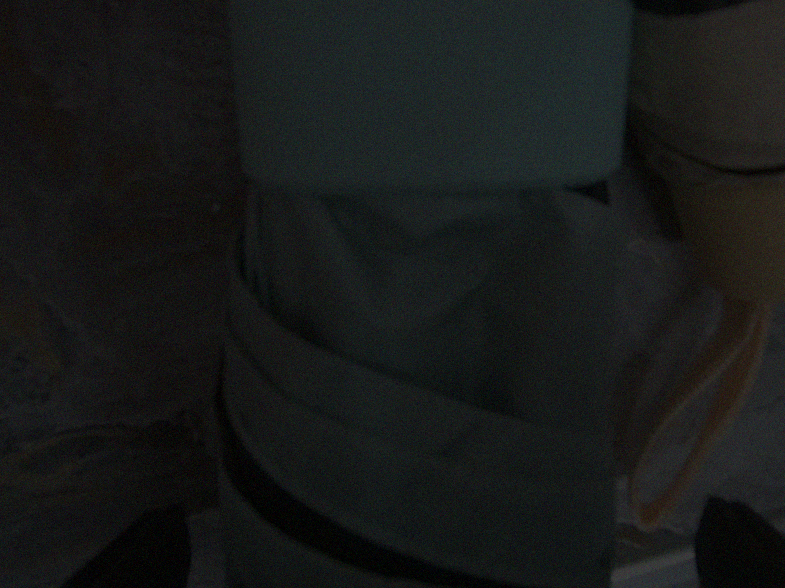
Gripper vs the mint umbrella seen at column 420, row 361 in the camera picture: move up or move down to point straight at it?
Up, in the image.

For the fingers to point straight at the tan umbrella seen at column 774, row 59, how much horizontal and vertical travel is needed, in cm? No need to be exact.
Move the gripper 4 cm to the right and 7 cm up.

